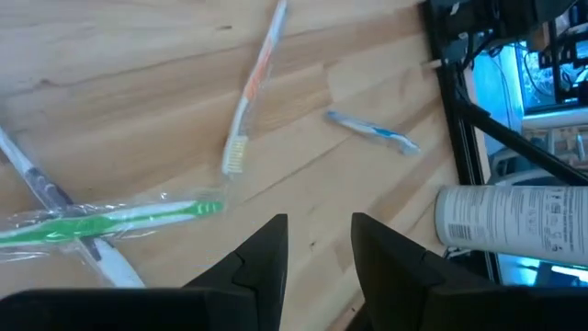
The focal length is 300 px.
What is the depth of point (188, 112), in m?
0.220
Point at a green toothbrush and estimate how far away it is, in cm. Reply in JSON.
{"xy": [60, 230], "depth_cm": 15.9}
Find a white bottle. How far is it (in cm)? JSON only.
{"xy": [525, 221], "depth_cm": 40.0}
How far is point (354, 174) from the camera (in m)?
0.351
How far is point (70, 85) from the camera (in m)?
0.173
